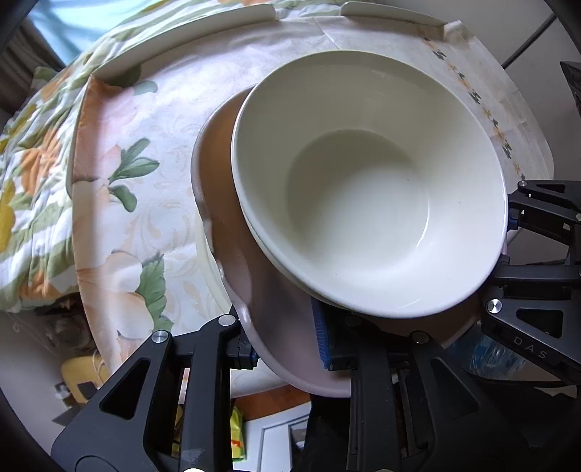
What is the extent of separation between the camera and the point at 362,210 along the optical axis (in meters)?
0.110

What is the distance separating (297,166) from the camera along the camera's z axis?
0.113 metres

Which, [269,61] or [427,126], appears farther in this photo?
[269,61]

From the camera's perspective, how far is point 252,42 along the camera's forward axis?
0.678 feet

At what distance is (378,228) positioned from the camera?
0.351 feet

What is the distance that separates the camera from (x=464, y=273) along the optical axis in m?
0.065

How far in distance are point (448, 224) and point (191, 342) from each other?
129mm

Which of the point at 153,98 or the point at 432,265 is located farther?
the point at 153,98

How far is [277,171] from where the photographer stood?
0.104m

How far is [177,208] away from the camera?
16.5 cm

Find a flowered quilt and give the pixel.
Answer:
(33, 174)

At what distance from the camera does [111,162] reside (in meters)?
0.171

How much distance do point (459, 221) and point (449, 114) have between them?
0.055 meters

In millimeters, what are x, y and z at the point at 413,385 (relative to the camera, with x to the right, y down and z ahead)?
(39, 52, 49)

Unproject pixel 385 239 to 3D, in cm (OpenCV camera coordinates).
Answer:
(4.8, 0.8, 10.5)

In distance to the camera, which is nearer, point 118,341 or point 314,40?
point 118,341

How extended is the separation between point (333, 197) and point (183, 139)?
151 mm

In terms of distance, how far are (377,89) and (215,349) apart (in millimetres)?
136
